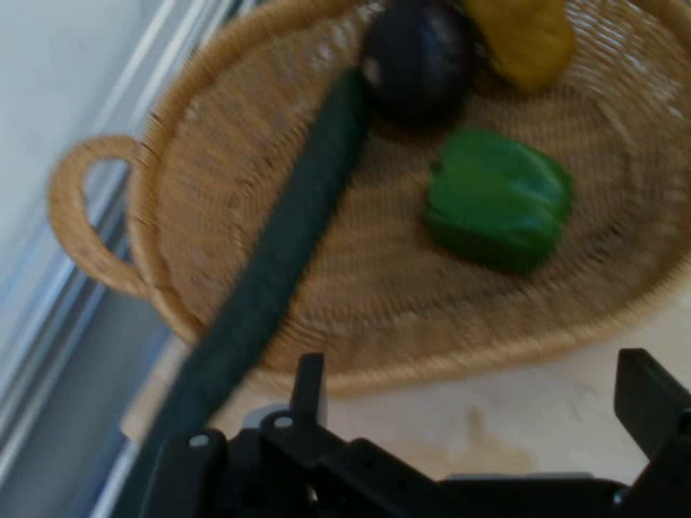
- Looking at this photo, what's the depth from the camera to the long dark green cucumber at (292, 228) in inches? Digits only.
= 15.9
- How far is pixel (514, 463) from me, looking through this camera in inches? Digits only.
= 14.8
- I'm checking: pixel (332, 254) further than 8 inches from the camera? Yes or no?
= Yes.
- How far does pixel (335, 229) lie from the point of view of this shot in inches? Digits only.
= 17.8
